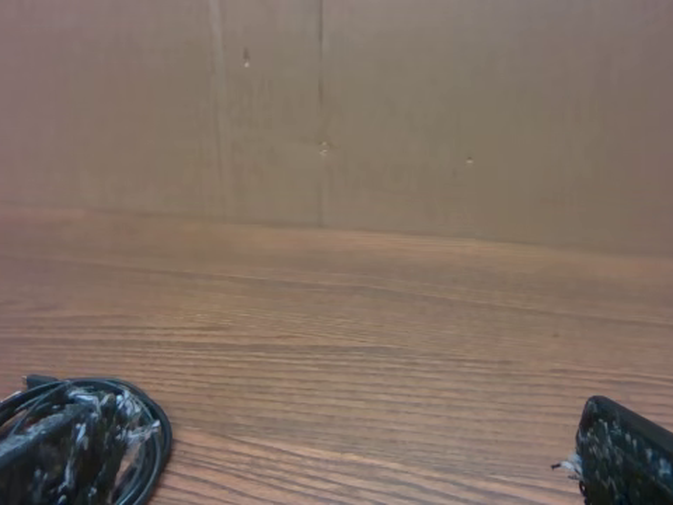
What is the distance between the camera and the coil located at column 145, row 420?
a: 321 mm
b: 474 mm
a
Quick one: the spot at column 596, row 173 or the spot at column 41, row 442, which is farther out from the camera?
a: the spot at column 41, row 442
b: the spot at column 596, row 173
b
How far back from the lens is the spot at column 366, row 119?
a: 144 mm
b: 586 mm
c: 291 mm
b
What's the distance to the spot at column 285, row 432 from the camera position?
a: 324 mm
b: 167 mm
a
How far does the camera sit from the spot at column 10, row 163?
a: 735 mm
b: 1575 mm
a
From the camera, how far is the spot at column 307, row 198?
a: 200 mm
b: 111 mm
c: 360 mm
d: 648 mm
d
